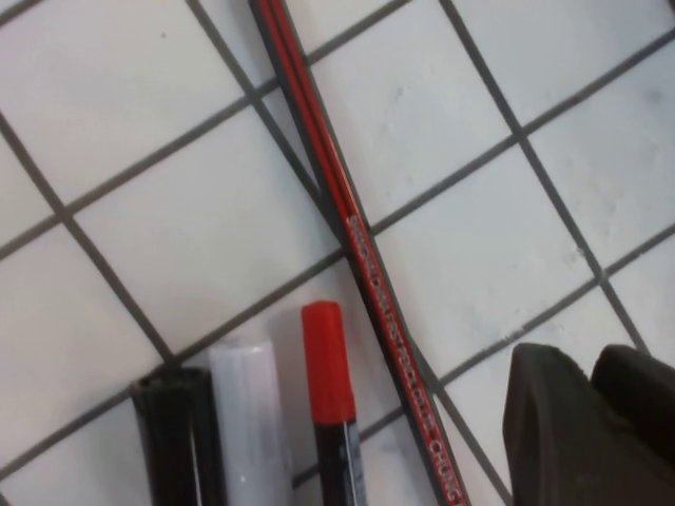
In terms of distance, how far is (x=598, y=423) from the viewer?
0.255ft

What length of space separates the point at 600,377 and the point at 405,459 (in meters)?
0.056

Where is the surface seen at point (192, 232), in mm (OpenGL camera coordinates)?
(-31, 6, -141)

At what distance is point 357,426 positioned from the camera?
15.0 cm

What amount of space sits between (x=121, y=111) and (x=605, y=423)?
111 mm

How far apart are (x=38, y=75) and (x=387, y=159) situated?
0.076 meters

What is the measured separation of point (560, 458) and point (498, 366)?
3.54 inches

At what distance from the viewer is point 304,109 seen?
0.448 ft

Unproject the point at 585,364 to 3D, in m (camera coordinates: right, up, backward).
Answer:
(0.061, -0.025, -0.155)

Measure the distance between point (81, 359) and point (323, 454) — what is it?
5.7 cm

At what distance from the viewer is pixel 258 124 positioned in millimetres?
141

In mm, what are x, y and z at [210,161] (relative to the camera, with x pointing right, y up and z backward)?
(-27, 22, -140)

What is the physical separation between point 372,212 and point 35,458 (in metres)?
0.092

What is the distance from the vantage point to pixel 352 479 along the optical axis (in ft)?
0.467

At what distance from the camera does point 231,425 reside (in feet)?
0.440

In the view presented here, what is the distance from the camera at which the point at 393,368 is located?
145 millimetres

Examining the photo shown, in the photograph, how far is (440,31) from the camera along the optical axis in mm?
144

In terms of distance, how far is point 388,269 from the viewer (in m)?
0.147
